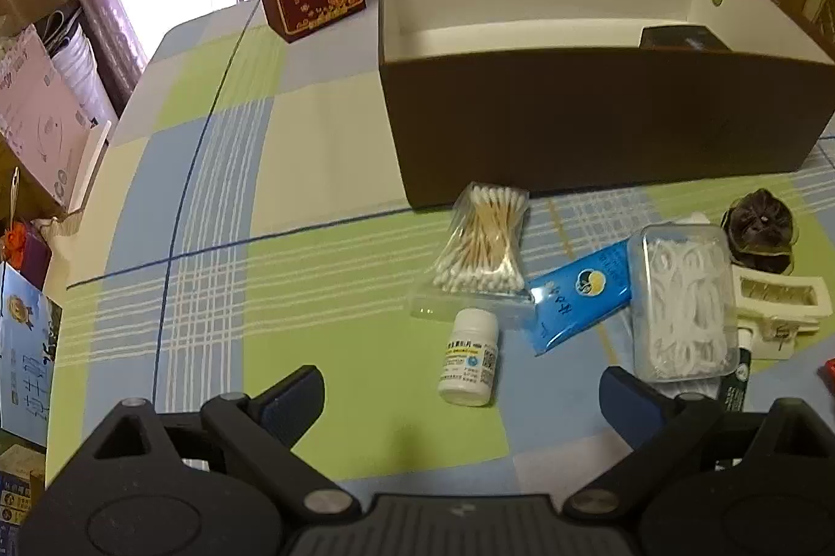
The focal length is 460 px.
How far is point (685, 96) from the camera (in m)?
0.24
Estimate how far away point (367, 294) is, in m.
0.28
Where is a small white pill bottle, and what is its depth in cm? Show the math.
Location: (470, 351)
Endpoints: (461, 404), (480, 309)
Apparent span = √((480 − 461)² + (404 − 309)²) = 97 px
Physical span ≈ 5.2 cm
Distance = focal length × physical span / apparent span = 460 × 5.2 / 97 = 24.7 cm
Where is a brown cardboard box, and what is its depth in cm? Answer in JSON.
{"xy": [514, 69], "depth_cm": 22.1}
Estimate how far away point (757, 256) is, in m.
0.26
